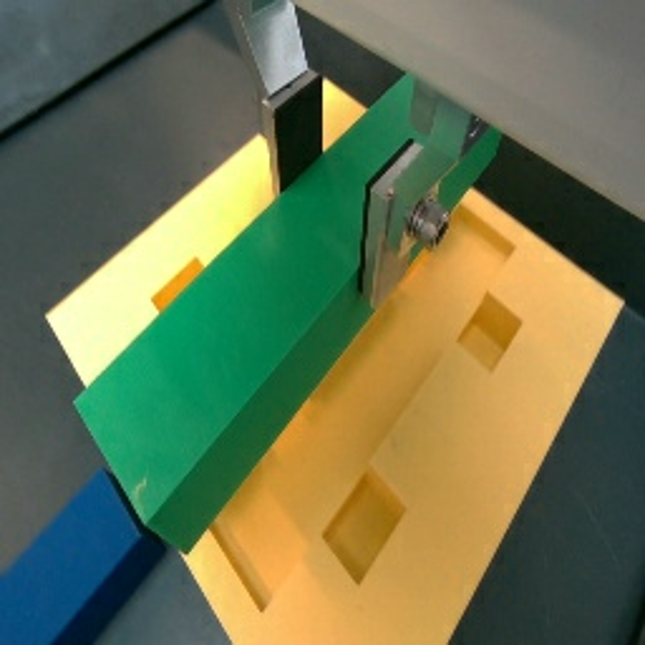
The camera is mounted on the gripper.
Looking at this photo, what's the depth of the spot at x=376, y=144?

Depth: 15.0 centimetres.

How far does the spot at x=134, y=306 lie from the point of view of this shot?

Depth: 22.3 centimetres.

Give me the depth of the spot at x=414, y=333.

About 22.3 centimetres from the camera.

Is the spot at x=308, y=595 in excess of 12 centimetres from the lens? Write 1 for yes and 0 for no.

1

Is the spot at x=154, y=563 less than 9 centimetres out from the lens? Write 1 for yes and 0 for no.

0

